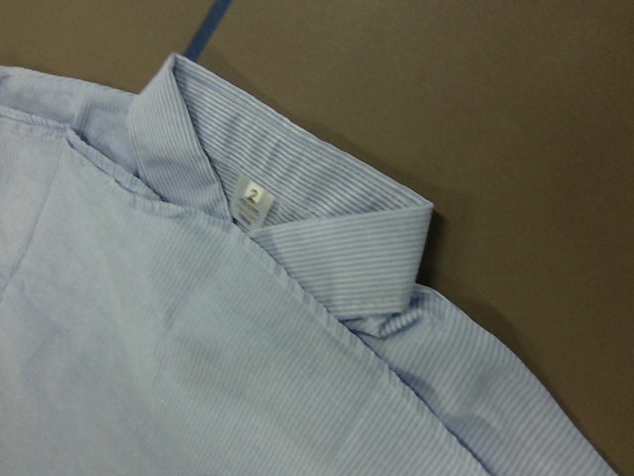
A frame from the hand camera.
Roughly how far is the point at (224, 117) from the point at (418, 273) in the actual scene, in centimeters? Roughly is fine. 13 centimeters
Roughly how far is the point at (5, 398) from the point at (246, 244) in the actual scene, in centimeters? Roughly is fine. 25 centimeters
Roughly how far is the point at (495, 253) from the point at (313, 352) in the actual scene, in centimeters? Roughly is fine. 9 centimeters
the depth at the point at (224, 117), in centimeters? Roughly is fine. 24 centimeters
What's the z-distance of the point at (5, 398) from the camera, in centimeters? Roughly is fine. 34 centimeters
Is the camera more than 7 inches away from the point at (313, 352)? yes
